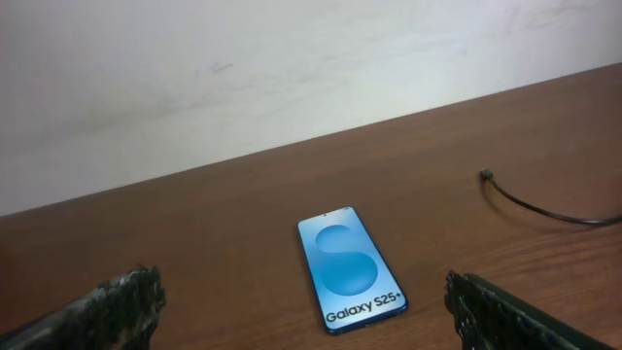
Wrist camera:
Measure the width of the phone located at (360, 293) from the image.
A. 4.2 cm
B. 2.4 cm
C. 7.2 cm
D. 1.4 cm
C
